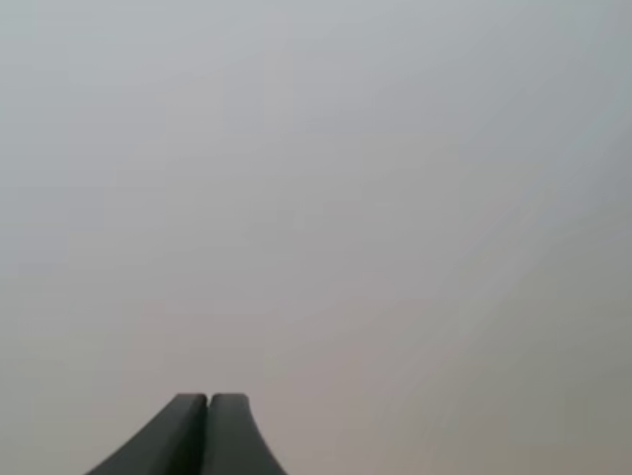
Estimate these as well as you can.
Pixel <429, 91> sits 457 mm from the camera.
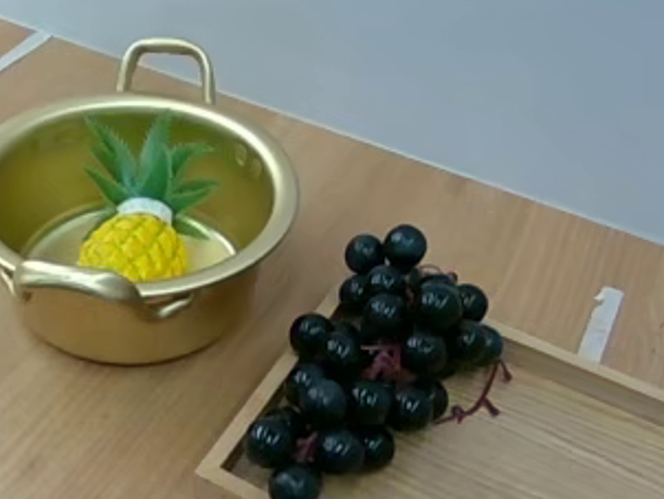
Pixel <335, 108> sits 601 mm from the camera.
